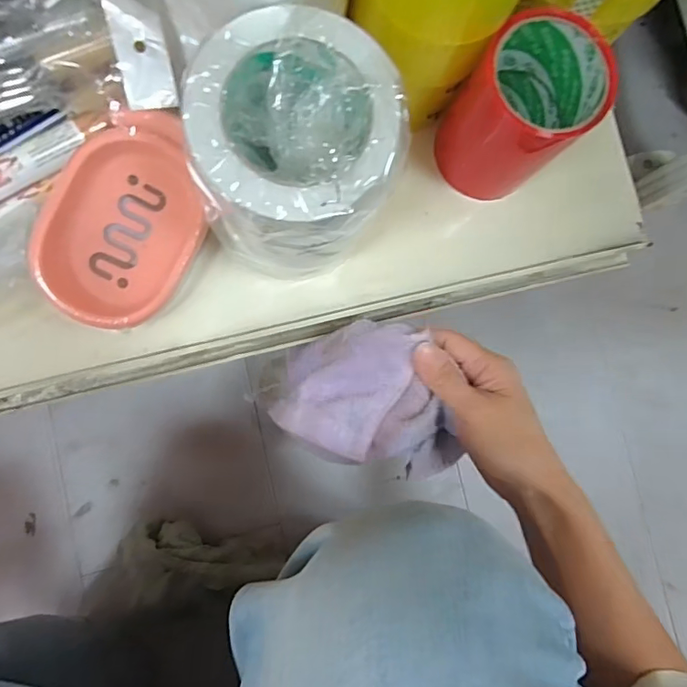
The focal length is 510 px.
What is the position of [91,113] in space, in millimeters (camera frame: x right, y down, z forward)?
(-189, -173, 380)

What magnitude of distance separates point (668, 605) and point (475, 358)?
18.01 inches

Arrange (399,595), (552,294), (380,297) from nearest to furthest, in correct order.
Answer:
1. (399,595)
2. (380,297)
3. (552,294)

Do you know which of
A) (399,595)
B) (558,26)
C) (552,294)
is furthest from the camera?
(552,294)

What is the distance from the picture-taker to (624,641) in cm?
29.7

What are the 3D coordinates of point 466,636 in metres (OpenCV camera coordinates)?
(0.044, 0.105, 0.187)

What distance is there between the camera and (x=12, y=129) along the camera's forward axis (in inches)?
14.94

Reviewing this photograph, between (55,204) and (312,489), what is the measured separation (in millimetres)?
366

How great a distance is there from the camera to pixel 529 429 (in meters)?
0.339

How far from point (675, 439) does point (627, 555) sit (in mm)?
152

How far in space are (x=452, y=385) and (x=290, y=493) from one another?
27.7 cm

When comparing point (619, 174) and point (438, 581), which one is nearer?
point (438, 581)

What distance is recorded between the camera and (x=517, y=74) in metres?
0.390

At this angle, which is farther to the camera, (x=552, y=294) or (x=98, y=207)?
(x=552, y=294)

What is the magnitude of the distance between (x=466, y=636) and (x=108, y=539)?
17.86 inches

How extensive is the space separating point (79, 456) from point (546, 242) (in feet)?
1.668

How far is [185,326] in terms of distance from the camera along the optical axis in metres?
0.411

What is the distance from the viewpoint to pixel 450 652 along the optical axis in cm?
18.3

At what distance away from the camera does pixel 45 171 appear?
371mm

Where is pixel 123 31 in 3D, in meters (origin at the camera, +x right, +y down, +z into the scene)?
(-0.147, -0.209, 0.337)

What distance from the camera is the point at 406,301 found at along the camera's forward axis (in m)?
0.446

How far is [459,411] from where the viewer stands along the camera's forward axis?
1.151ft

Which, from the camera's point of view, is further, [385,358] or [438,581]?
[385,358]
